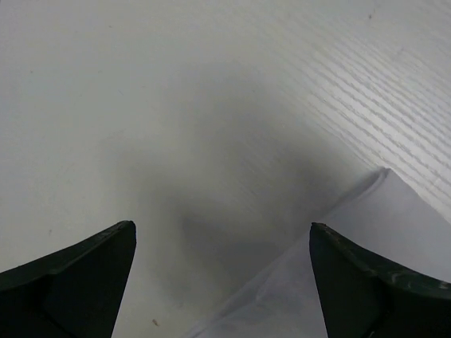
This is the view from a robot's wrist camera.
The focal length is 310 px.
Q1. how much left or right till im lined up with the white cloth located at column 294, row 307
Answer in cm. A rough figure will do. Format: JSON Use signs: + is right.
A1. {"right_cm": 5}

